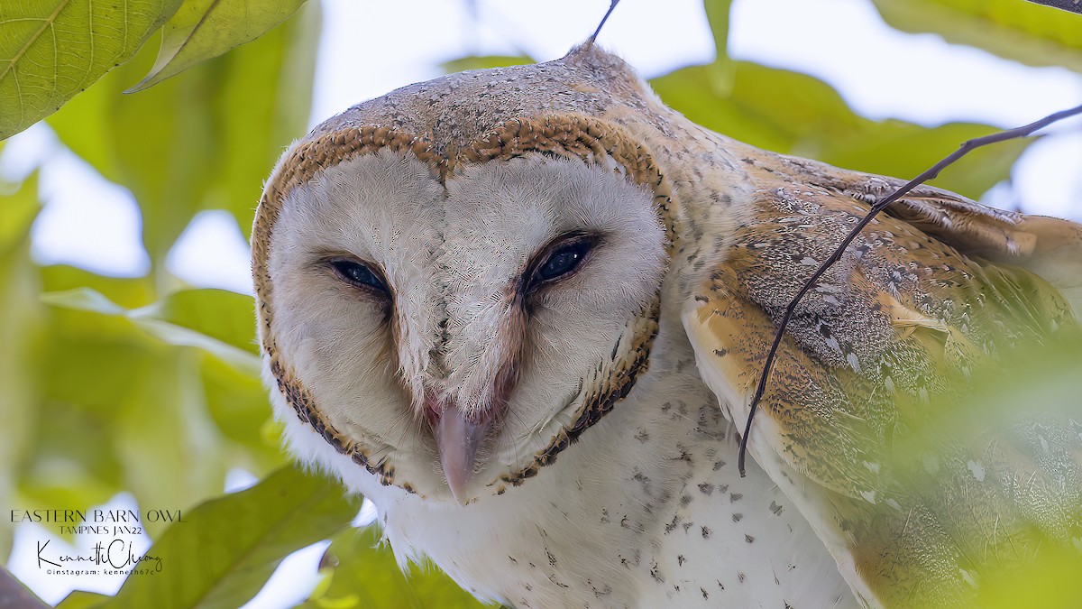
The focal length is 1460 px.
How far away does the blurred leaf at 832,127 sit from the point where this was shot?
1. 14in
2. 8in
1
